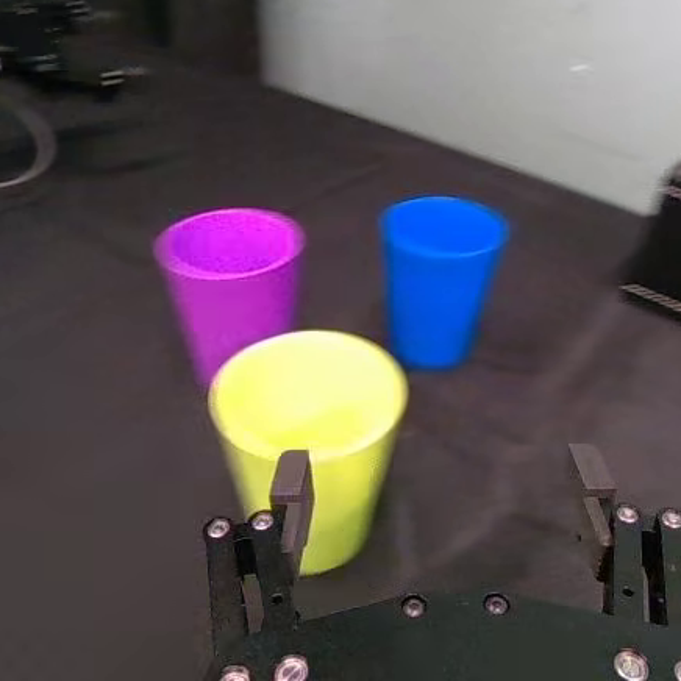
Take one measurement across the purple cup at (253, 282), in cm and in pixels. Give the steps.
True size ≈ 6.2 cm
Edges: (177, 309), (299, 267)
Size in the image = √((299 − 177)² + (309 − 267)²) = 129 px
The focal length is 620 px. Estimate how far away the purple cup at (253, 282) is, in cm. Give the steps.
Depth = focal length × true size / size in the image = 620 × 6.2 / 129 = 29.8 cm
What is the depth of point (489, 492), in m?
0.287
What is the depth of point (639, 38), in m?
0.721
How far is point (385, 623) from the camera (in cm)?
11.9
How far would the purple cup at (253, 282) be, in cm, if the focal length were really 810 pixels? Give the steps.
Depth = focal length × true size / size in the image = 810 × 6.2 / 129 = 38.9 cm
